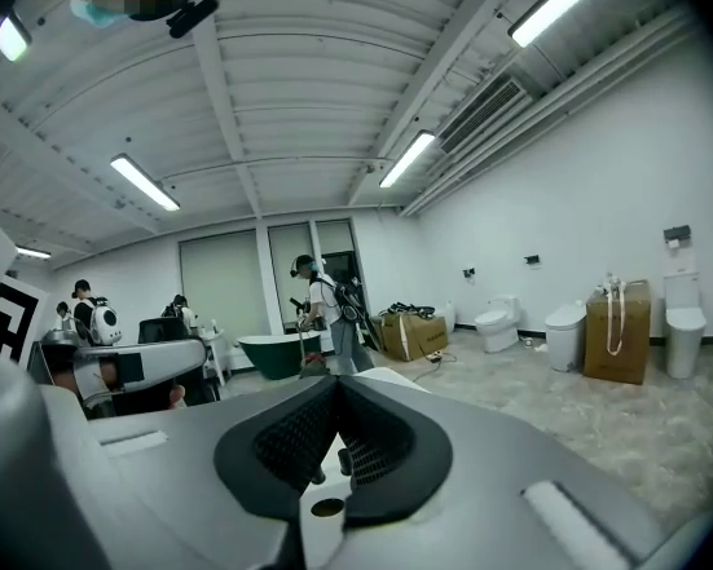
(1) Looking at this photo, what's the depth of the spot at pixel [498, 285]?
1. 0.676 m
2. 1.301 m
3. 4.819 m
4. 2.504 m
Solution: 4. 2.504 m
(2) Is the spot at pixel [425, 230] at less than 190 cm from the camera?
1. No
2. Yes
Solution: 1. No
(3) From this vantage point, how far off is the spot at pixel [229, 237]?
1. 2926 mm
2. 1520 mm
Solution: 1. 2926 mm
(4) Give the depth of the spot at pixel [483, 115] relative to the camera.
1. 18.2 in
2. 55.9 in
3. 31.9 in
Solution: 2. 55.9 in
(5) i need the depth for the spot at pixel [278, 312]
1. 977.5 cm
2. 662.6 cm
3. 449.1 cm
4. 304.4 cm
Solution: 4. 304.4 cm
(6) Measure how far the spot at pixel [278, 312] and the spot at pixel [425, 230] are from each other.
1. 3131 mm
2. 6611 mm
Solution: 1. 3131 mm
